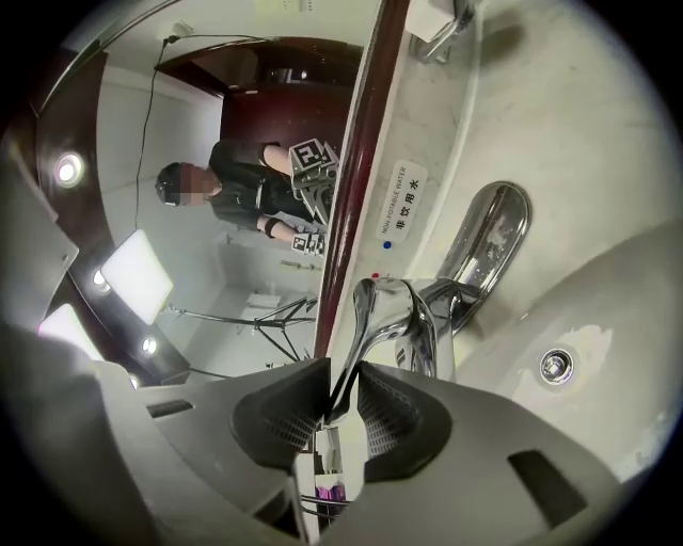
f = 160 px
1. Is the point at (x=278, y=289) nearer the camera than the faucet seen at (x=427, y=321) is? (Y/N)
N.
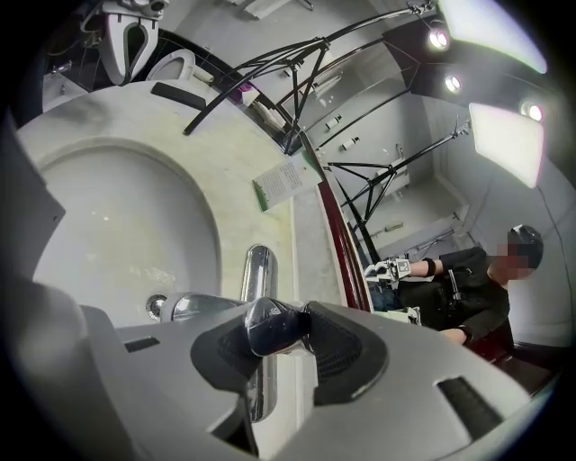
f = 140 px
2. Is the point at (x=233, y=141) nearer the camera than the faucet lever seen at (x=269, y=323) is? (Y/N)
N.
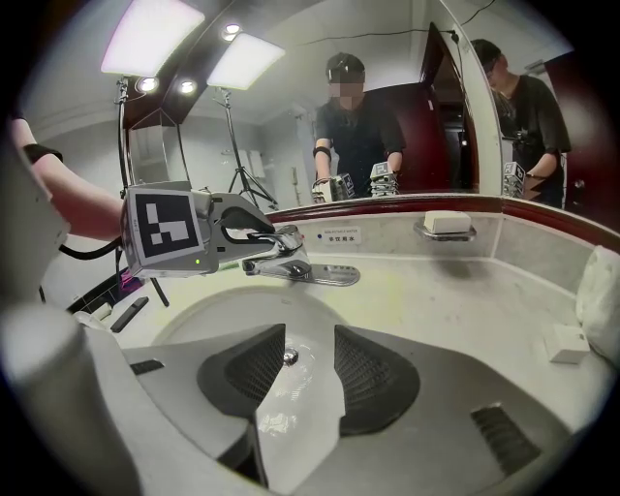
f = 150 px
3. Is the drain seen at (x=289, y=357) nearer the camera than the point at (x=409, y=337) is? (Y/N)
N.
